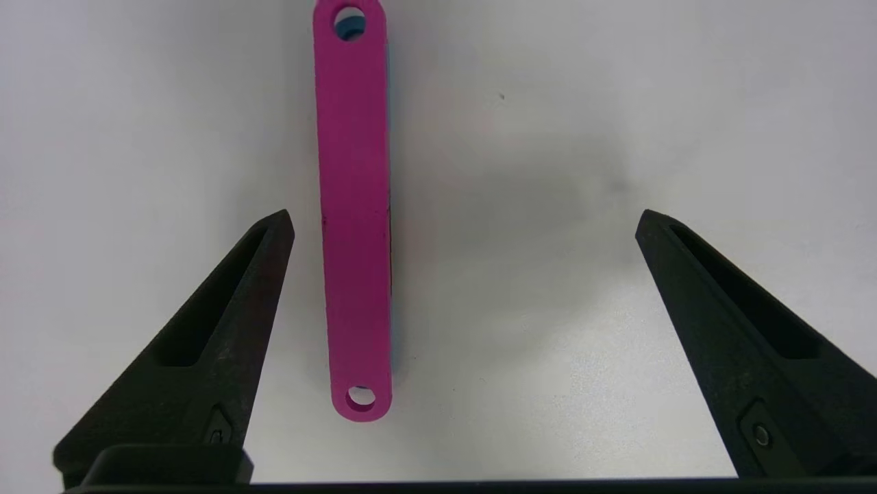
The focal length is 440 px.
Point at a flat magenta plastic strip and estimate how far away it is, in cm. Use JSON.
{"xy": [355, 226], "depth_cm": 12.6}
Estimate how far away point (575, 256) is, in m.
0.14
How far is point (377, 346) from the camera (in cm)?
13.4
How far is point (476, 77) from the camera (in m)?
0.13
